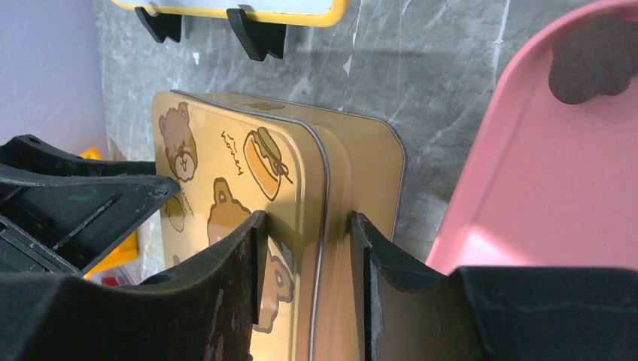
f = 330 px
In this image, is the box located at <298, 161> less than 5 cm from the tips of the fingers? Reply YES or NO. YES
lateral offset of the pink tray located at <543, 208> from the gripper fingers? 9.4 cm right
